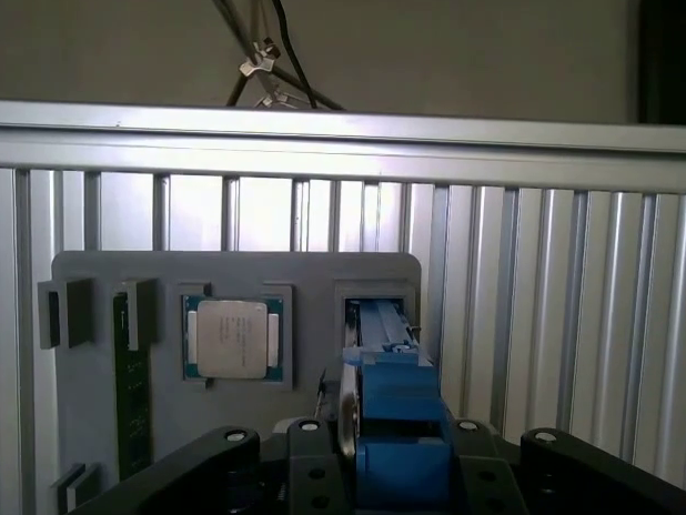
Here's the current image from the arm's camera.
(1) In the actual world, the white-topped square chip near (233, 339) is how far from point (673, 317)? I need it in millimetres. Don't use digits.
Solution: Two hundred fifty-six millimetres.
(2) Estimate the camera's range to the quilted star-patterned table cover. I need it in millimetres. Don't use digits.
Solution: Can't see any quilted star-patterned table cover.
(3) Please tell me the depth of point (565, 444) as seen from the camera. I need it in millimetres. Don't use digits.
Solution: One hundred seven millimetres.
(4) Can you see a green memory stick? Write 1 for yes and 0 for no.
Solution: 1
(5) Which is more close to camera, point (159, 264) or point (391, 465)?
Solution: Point (391, 465).
